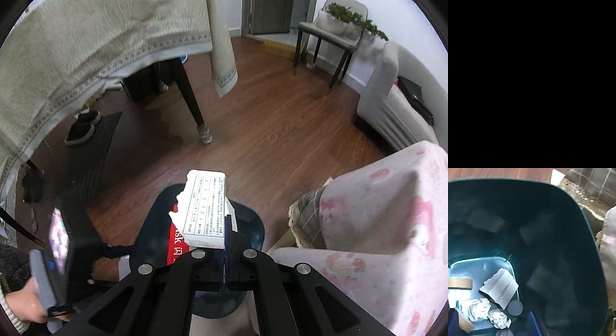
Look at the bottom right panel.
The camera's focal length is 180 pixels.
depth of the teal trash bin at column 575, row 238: 10.8 inches.
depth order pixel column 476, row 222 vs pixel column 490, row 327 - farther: Pixel column 490, row 327.
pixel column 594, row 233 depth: 13.1 inches.
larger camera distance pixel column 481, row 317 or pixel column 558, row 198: Pixel column 481, row 317.
